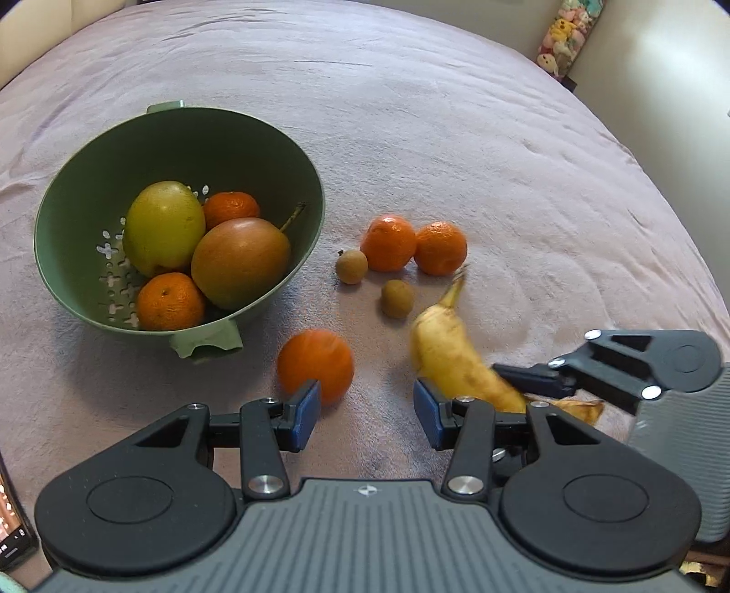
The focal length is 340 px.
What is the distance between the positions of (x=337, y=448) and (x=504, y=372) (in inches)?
4.39

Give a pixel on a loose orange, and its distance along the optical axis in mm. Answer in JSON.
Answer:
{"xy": [315, 365], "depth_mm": 177}

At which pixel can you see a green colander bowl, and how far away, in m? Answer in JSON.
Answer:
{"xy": [91, 159], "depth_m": 0.175}

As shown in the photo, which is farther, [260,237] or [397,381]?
[397,381]

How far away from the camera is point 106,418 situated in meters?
0.17

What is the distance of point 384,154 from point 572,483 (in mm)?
379

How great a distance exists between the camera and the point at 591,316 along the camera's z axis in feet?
1.03

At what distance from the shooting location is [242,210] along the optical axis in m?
0.24

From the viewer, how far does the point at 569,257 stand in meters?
0.36

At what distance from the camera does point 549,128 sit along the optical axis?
0.60 metres

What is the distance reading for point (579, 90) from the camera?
5.483 ft

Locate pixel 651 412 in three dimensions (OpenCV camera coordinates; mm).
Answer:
(126, 47, 106)

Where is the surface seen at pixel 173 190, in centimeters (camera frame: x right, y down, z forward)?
(-13.4, -7.9, 19.9)

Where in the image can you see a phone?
(9, 515)

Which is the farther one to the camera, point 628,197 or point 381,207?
point 628,197

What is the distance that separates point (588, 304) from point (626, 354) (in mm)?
217

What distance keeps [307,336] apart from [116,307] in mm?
154

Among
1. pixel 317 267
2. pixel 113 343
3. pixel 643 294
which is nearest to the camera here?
pixel 113 343

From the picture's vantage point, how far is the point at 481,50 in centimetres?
89.2

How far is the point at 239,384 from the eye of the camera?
0.20 m

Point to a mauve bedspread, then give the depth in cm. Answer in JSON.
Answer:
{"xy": [456, 136], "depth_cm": 43.9}
